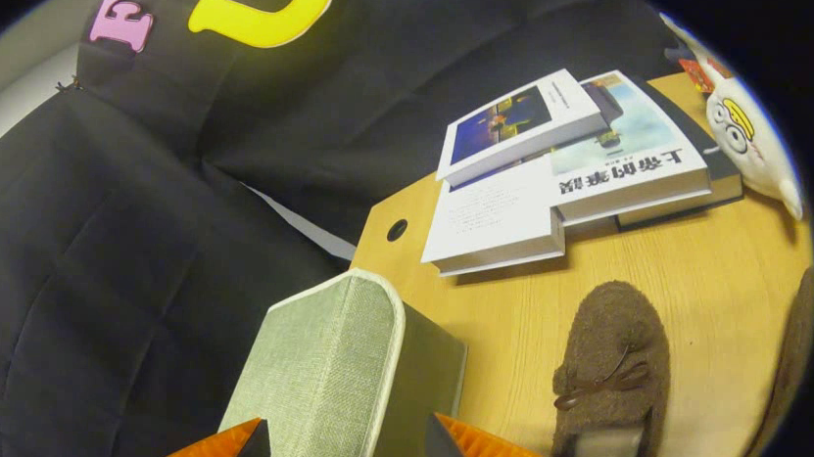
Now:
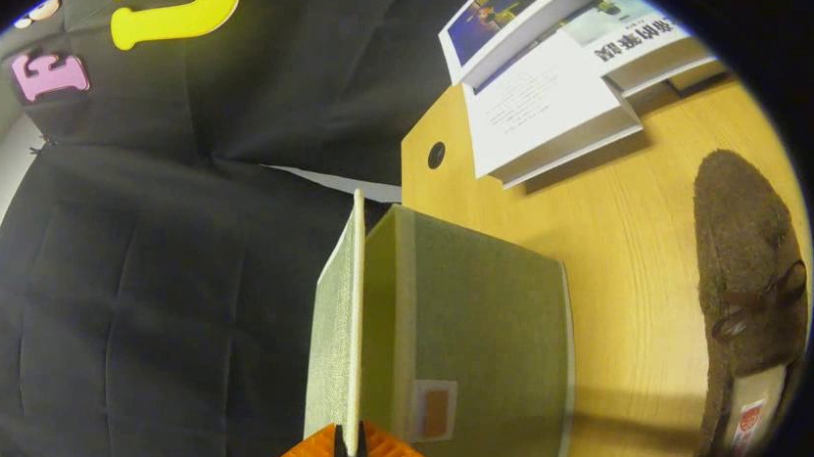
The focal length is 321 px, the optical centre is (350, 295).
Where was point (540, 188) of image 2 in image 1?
[468, 283]
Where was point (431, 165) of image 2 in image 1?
[389, 238]
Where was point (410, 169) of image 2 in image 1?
[370, 235]
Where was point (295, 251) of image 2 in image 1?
[237, 272]
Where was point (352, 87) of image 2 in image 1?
[354, 145]
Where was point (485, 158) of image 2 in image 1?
[433, 248]
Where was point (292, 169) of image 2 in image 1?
[265, 197]
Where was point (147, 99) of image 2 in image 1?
[180, 84]
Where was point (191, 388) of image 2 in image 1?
[98, 367]
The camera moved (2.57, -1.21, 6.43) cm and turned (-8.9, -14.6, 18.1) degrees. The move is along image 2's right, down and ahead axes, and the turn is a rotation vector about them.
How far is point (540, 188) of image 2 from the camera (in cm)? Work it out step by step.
Same point in image 1: (468, 283)
Lens distortion: too large to triangulate
Depth ≈ 27.9 cm
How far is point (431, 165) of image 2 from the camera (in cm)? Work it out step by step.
Same point in image 1: (389, 238)
Lens distortion: too large to triangulate
Depth ≈ 53.6 cm
